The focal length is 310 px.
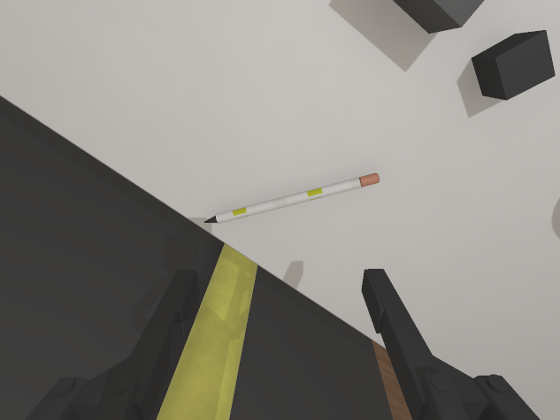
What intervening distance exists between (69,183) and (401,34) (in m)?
0.644

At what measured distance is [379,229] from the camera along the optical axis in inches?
8.89

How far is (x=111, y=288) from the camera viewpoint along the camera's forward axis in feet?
1.622

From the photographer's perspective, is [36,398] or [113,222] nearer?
[36,398]

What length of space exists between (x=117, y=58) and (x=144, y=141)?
5.0cm

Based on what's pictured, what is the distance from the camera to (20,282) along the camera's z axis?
0.416 metres

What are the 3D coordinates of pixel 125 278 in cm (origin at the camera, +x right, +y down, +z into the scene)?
(-26.5, 11.8, 52.4)

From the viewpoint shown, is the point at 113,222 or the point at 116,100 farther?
the point at 113,222

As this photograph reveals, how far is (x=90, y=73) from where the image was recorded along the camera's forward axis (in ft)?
0.615

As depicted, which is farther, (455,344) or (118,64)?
(455,344)

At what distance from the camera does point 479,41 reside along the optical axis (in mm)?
171

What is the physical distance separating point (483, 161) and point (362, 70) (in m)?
0.101

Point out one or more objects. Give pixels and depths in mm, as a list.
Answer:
- pen [295, 198]: 211 mm
- block [514, 64]: 154 mm

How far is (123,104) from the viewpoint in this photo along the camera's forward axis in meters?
0.195

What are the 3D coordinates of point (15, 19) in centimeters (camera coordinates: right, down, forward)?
(-15.2, -11.0, 17.6)

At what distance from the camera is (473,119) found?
7.44 inches

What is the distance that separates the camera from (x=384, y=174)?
207 millimetres

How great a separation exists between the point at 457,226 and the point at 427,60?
0.117 metres
